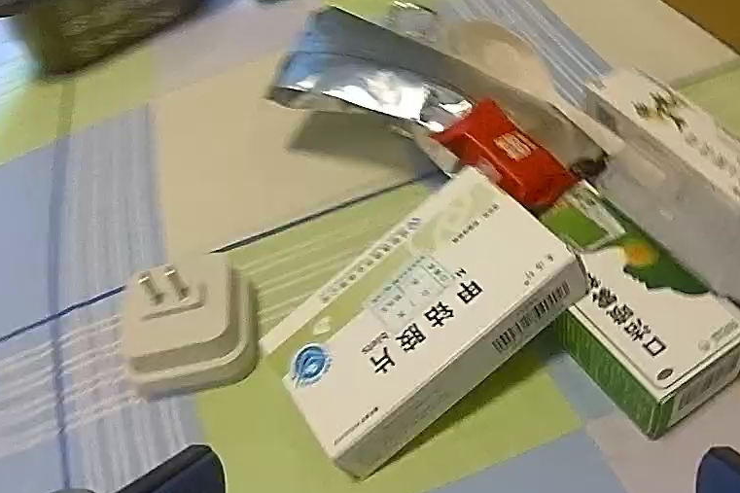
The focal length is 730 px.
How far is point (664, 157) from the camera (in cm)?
36.9
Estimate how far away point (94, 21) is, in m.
0.491
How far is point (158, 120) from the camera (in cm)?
46.2
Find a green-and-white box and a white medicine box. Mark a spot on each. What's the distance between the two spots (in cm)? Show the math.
Green-and-white box: at (657, 329), depth ≈ 28.2 cm
White medicine box: at (429, 319), depth ≈ 28.3 cm
Offset across the image ≈ 9.1 cm
Depth offset = 28.3 − 28.2 = 0.1 cm
Distance = √(offset across the image² + depth offset²) = √(9.1² + 0.1²) = 9.1 cm
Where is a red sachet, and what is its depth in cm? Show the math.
Position in the image: (502, 151)
Edge pixels: (459, 117), (557, 200)
Size in the image = √((557 − 459)² + (200 − 117)²) = 128 px
True size ≈ 6.3 cm
Distance = focal length × true size / size in the image = 730 × 6.3 / 128 = 35.9 cm
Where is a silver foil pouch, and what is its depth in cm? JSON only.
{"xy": [370, 76], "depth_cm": 36.6}
